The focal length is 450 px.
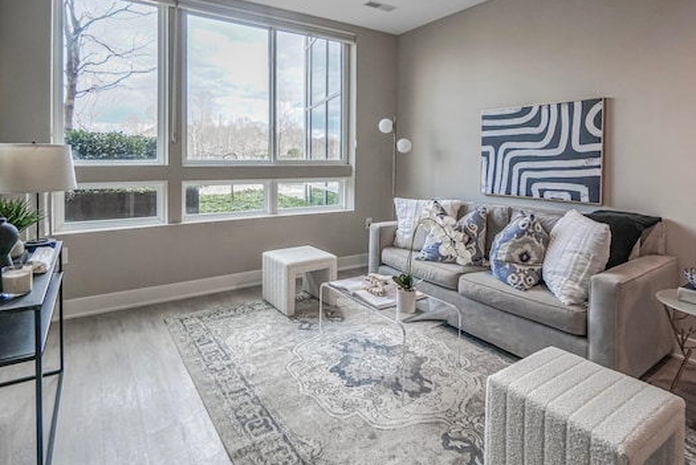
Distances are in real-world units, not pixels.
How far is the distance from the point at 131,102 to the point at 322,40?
2129 mm

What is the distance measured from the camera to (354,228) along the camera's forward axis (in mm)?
5230

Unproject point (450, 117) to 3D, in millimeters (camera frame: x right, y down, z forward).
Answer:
(1033, -1163, 4607)

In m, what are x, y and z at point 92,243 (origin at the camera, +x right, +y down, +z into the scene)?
(-2.08, 0.09, 3.68)

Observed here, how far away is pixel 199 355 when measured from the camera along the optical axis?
2927 millimetres

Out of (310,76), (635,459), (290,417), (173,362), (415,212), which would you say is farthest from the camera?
(310,76)

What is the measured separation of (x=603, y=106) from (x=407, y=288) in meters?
2.04

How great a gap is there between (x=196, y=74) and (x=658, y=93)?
366 centimetres

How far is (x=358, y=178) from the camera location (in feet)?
17.1

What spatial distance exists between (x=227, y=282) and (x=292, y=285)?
101 cm

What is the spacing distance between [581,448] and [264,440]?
1322 mm

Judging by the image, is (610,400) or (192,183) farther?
(192,183)

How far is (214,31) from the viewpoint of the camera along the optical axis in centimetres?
425

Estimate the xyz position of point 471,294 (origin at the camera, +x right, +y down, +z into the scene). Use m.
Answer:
(0.86, 0.44, 3.14)

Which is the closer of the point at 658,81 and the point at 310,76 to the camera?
the point at 658,81

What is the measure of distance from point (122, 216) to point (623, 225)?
3.84 metres

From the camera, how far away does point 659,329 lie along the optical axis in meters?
2.75

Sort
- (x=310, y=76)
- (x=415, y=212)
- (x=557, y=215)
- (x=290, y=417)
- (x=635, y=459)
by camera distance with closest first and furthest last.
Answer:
(x=635, y=459) < (x=290, y=417) < (x=557, y=215) < (x=415, y=212) < (x=310, y=76)

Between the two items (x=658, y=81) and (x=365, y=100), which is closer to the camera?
(x=658, y=81)

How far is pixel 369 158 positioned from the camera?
527cm

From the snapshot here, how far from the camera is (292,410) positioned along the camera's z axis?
2303 mm

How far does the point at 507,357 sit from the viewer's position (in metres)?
2.94

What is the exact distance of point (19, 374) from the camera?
2.65 meters
